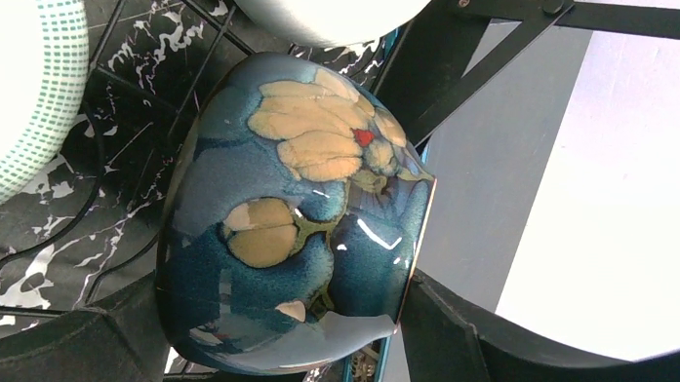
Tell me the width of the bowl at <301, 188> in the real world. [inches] 2.8in
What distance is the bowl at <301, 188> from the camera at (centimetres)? 11.0cm
